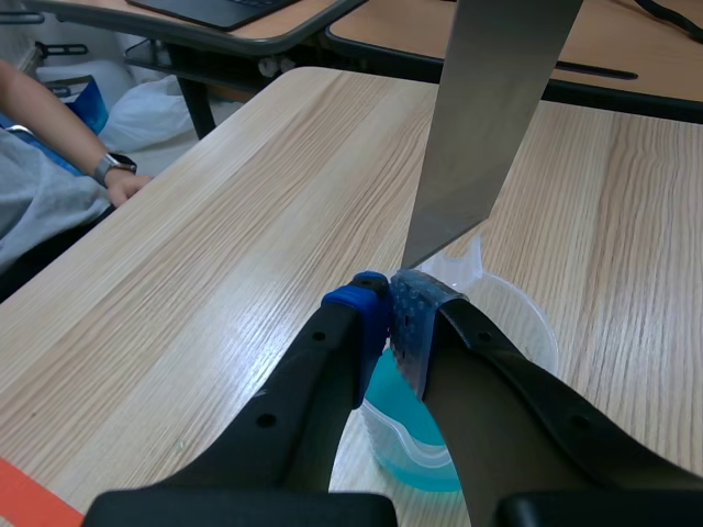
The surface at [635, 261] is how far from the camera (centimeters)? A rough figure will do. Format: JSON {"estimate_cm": 32}
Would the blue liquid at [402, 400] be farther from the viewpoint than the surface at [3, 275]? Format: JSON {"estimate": false}
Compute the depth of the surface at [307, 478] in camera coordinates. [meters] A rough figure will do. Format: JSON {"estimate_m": 0.07}
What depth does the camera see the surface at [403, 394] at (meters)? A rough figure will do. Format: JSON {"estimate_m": 0.24}
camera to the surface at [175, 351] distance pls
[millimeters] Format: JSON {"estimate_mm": 292}
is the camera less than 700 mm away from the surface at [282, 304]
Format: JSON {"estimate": true}
